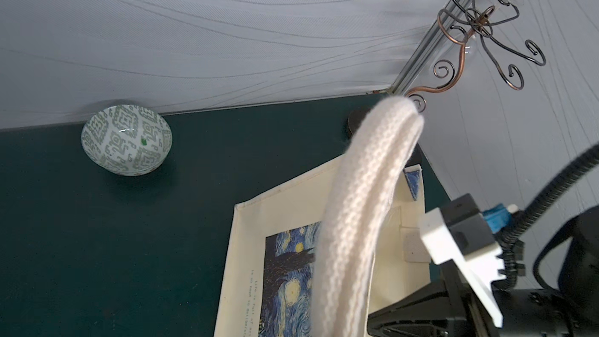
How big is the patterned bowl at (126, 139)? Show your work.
True size ≈ 11.7 cm
Opposite edges: (110, 172), (142, 106)
Apparent size = √((142 - 110)² + (172 - 106)²) = 73 px
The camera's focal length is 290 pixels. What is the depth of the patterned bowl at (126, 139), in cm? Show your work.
Distance from the camera = focal length × true size / apparent size = 290 × 11.7 / 73 = 46.5 cm
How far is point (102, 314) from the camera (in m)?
0.39
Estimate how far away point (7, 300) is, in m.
0.36
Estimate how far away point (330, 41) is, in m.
0.60
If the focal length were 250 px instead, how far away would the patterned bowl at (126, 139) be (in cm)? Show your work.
Distance from the camera = focal length × true size / apparent size = 250 × 11.7 / 73 = 40.1 cm
